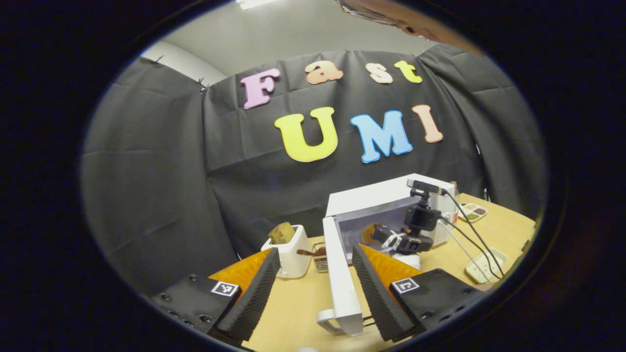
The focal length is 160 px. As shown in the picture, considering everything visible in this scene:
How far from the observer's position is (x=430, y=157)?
82.5 centimetres

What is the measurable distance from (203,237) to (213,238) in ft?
0.214

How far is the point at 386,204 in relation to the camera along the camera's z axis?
41.8 centimetres

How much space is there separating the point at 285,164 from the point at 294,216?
1.061 ft

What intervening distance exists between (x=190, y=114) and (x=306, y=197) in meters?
0.965

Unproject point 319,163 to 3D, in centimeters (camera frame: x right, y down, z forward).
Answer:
(3.4, -9.4, 84.3)

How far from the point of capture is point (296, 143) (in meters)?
0.842

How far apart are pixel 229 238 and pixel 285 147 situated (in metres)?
0.708

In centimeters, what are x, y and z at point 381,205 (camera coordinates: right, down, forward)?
(20.0, 9.1, 42.1)

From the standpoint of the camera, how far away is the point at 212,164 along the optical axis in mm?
777

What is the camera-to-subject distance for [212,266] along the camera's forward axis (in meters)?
0.593

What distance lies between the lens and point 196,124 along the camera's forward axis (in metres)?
0.728

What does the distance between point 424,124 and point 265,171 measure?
109.8 centimetres

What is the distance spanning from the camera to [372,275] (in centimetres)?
8.2

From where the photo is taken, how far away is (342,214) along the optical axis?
440 millimetres

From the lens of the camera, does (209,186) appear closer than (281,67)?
Yes

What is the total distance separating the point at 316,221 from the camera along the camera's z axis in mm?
825

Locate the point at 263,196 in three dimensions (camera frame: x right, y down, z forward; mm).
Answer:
(-270, 116, 824)

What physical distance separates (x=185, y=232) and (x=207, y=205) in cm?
22.9
